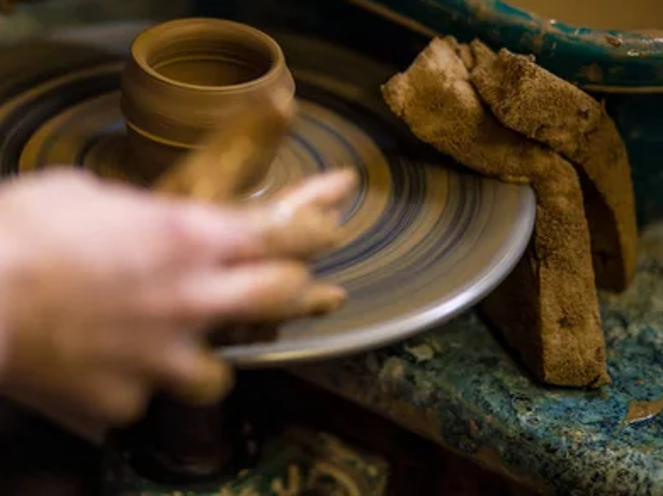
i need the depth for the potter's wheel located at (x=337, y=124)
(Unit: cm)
83.2 cm.
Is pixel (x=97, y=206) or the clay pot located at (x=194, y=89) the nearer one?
Pixel (x=97, y=206).
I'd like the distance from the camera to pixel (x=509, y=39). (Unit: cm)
79.9 cm.
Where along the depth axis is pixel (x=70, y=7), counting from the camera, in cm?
114.3 cm.
